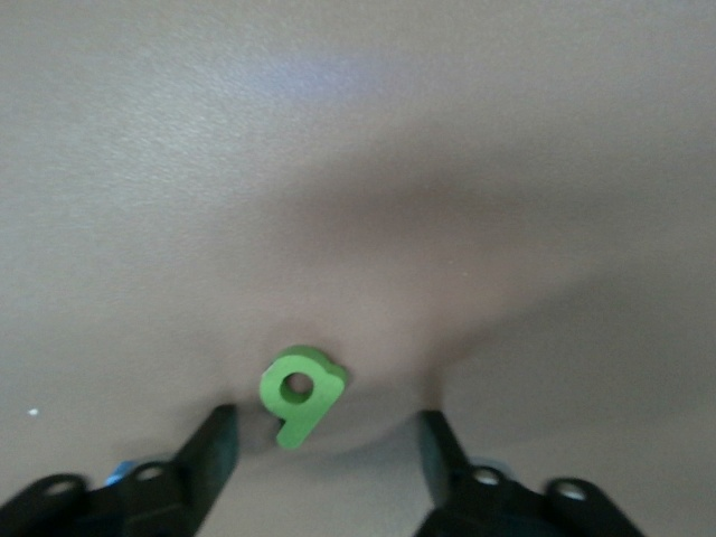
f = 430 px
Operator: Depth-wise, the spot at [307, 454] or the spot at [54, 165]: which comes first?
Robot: spot at [54, 165]
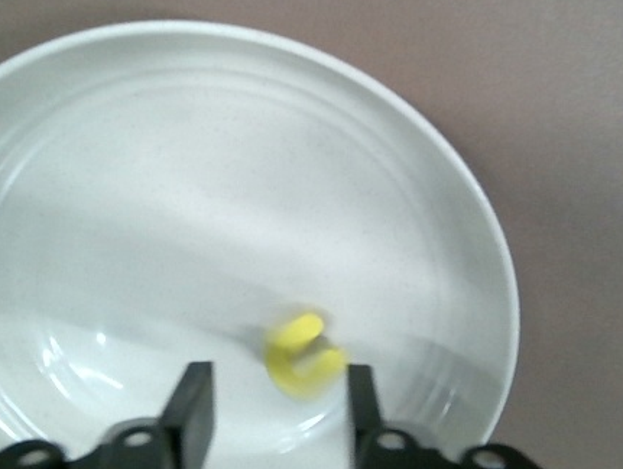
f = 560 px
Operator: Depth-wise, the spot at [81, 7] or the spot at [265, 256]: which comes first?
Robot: spot at [81, 7]
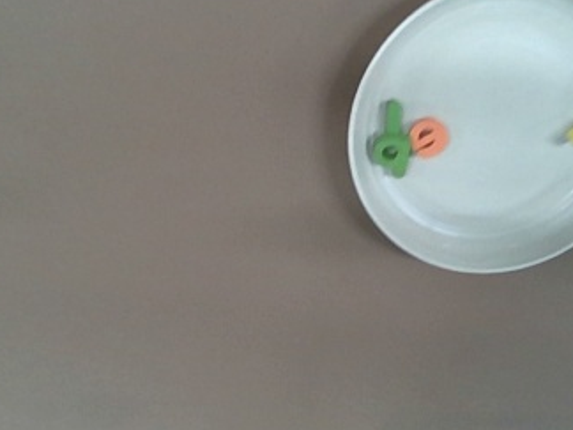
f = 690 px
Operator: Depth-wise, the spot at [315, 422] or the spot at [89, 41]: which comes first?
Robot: spot at [89, 41]
